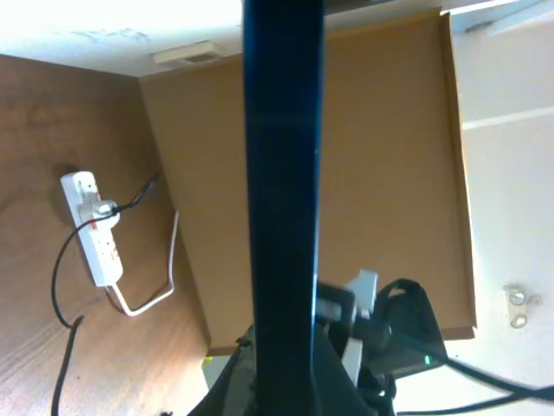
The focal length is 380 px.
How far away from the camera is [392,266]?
1.00 meters

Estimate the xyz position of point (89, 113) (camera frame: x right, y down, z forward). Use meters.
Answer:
(-0.371, -0.187, 0.762)

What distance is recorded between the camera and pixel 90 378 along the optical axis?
631mm

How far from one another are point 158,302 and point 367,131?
65.3cm

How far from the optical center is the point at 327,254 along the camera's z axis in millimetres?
1015

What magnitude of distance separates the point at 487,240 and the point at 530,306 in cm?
64.1

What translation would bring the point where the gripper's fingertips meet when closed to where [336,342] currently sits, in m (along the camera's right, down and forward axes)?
(0.028, 0.039, 0.107)

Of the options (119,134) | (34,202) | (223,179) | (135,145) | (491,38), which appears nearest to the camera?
(34,202)

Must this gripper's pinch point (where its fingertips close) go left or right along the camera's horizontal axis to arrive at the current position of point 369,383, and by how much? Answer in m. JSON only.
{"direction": "right", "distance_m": 0.062}

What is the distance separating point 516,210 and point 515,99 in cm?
86.0

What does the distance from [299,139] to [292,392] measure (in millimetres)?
44

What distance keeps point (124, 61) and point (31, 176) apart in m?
0.32

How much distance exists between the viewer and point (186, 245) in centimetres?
110.4

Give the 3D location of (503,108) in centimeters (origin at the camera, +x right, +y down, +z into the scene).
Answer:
(124.6, -54.8, 198.1)

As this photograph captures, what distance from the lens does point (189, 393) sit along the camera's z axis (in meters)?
0.96

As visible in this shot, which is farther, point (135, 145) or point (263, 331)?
point (135, 145)

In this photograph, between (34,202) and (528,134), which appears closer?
(34,202)

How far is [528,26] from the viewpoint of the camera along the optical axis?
1854 mm

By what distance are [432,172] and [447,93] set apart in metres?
0.20

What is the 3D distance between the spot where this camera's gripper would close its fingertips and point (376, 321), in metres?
0.13

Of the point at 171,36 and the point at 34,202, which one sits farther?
the point at 171,36

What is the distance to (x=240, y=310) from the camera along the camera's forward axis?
1.13 meters

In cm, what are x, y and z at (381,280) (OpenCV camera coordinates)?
(28.6, 19.7, 100.8)

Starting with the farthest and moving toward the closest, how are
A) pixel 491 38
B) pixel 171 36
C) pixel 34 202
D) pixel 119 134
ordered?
pixel 491 38 → pixel 119 134 → pixel 171 36 → pixel 34 202

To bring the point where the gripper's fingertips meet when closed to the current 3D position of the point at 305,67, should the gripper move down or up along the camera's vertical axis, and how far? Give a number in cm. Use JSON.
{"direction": "up", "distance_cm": 5.2}

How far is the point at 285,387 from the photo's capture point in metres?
0.06

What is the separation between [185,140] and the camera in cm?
102.9
